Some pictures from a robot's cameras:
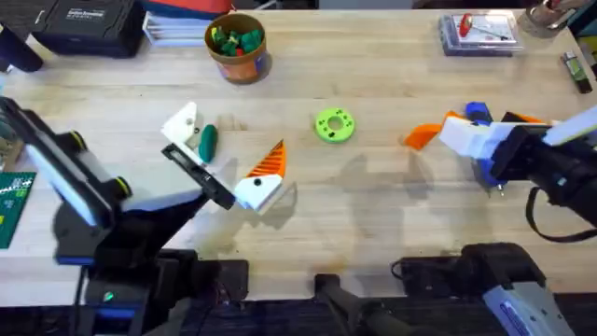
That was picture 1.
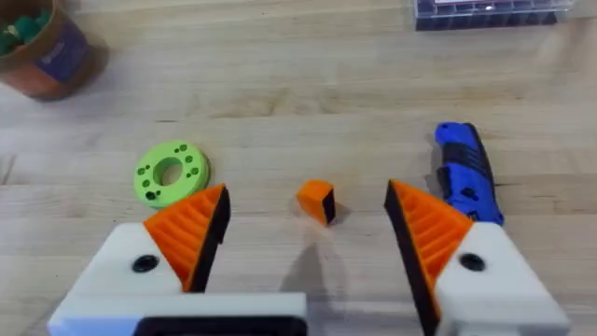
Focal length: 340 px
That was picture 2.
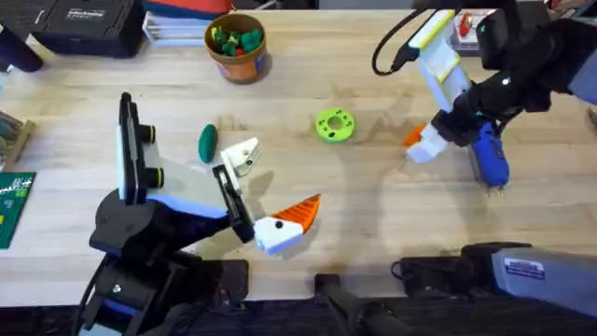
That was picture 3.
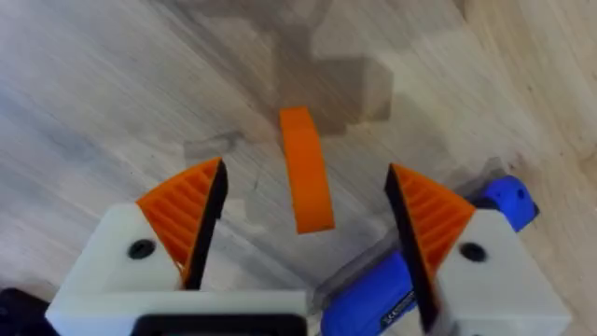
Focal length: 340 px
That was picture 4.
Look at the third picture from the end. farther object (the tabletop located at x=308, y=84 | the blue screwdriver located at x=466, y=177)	the tabletop
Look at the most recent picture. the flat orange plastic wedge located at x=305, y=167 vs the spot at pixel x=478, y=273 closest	the spot at pixel x=478, y=273
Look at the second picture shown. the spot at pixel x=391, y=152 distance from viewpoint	412 mm
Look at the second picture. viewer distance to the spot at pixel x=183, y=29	542 mm
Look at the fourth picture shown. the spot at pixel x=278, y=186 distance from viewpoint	262 mm
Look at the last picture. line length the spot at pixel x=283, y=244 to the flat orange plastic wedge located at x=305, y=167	124 mm
